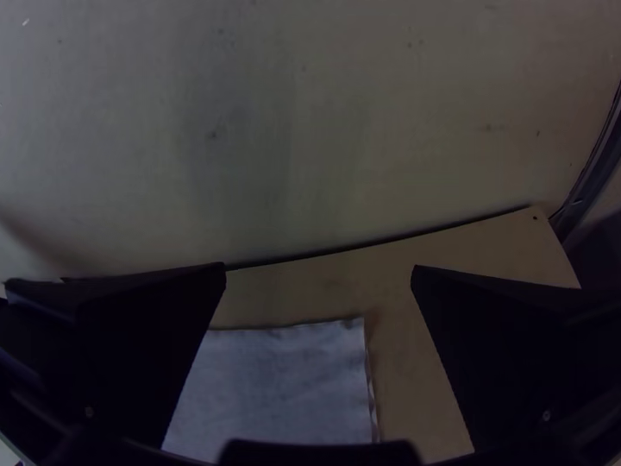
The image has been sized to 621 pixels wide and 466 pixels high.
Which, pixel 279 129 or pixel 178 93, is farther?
pixel 279 129

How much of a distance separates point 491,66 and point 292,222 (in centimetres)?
25.6

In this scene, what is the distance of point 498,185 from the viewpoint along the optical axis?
0.310 metres

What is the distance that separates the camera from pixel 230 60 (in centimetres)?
17.8

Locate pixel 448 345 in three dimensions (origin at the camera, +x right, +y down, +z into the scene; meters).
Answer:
(0.042, 0.036, 0.080)

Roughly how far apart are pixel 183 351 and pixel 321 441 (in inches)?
9.46

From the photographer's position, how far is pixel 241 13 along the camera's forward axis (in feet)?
0.494

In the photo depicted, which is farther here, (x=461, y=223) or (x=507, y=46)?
(x=461, y=223)

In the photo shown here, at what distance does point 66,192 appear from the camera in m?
0.260

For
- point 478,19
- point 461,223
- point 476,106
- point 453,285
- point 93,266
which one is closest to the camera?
point 453,285

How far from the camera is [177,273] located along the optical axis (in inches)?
3.16

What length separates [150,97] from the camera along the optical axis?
0.632 feet

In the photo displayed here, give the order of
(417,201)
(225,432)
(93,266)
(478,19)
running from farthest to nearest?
(93,266)
(417,201)
(225,432)
(478,19)

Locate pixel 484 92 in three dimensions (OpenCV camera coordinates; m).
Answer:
(0.155, -0.120, 0.208)

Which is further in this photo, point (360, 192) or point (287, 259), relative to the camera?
point (287, 259)

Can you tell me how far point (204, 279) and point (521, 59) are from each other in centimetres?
28.7

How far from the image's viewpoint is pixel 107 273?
1.335 feet

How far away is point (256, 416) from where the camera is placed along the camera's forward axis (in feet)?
0.863

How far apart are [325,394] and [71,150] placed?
353mm

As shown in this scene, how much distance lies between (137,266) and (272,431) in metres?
0.295

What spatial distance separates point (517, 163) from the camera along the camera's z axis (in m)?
0.282

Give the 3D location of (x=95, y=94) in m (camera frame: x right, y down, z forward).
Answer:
(-0.182, -0.108, 0.178)

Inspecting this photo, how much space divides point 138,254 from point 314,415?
0.303 metres
